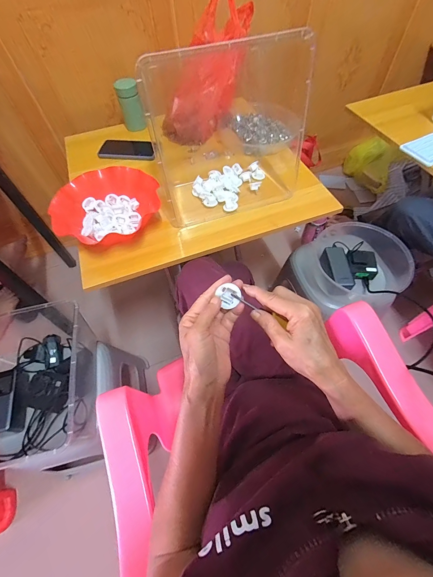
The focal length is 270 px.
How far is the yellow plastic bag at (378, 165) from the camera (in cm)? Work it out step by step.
Edges: (393, 145), (361, 186)
Actual size ≈ 25.4 cm
Size in pixels = √((393 − 361)² + (186 − 145)²) = 52 px
Distance from the camera = focal length × actual size ÷ size in pixels = 270 × 25.4 ÷ 52 = 131.9 cm
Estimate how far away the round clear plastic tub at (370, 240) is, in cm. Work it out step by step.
Edges: (289, 263), (415, 263)
Actual size ≈ 34.9 cm
Size in pixels = 415 − 289 = 126 px
Distance from the camera = focal length × actual size ÷ size in pixels = 270 × 34.9 ÷ 126 = 74.8 cm
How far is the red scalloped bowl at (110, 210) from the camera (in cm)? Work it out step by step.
Edges: (48, 207), (160, 207)
Actual size ≈ 24.9 cm
Size in pixels = 160 − 48 = 112 px
Distance from the camera = focal length × actual size ÷ size in pixels = 270 × 24.9 ÷ 112 = 60.0 cm
